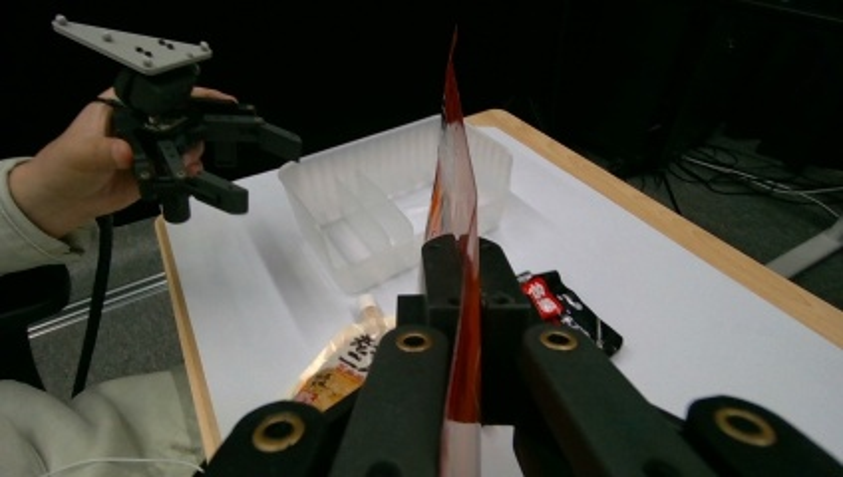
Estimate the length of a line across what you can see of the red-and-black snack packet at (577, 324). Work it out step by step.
Physical span ≈ 10.9 cm
Endpoints: (527, 273), (608, 355)
Span in pixels = √((608 - 527)² + (355 - 273)²) = 115 px
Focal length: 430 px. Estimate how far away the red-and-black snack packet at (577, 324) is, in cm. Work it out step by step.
Depth = focal length · physical span / span in pixels = 430 · 10.9 / 115 = 40.8 cm
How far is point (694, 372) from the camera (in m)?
0.377
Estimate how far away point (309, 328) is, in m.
0.420
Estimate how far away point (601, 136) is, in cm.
175.1
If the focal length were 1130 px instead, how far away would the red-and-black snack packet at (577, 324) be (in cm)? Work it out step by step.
Depth = focal length · physical span / span in pixels = 1130 · 10.9 / 115 = 107.1 cm
